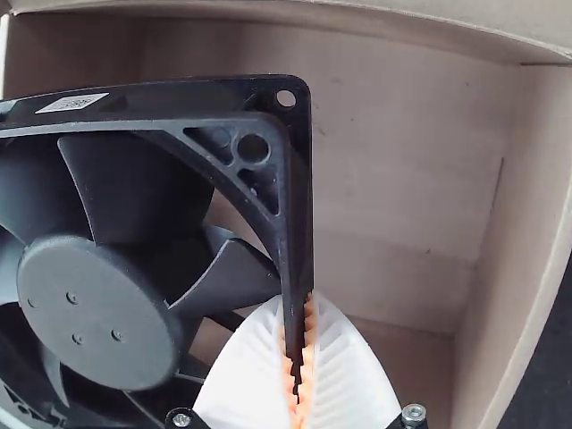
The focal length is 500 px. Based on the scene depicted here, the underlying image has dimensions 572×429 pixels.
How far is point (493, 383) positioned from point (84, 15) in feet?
0.618

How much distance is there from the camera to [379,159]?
7.63 inches

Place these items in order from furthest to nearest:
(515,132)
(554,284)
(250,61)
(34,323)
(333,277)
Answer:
1. (333,277)
2. (250,61)
3. (515,132)
4. (34,323)
5. (554,284)

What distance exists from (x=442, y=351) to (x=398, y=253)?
1.89 inches

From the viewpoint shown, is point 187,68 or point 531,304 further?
point 187,68

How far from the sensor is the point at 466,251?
19.4 cm

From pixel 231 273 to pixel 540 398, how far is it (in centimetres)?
18.4

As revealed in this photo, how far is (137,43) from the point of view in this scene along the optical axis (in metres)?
0.199

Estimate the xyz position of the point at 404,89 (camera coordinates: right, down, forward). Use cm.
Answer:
(4.3, -5.3, 18.2)

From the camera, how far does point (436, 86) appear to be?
0.582 feet

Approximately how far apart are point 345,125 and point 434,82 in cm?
4.1

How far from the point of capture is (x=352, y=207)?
0.668ft

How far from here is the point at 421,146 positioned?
187 mm

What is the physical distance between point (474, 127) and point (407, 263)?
6.4 cm

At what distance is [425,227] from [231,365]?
114 millimetres

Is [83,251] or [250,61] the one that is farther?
[250,61]

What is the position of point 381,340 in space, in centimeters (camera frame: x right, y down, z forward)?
(3.8, 5.0, 20.8)

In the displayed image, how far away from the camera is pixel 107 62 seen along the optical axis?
182 millimetres

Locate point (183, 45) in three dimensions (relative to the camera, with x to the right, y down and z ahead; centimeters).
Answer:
(-4.8, -8.0, 20.1)

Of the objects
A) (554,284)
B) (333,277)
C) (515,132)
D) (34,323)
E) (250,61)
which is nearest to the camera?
(554,284)

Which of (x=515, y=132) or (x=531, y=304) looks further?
(x=515, y=132)

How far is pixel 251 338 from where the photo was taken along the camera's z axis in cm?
12.1

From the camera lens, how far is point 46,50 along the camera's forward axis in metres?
0.142
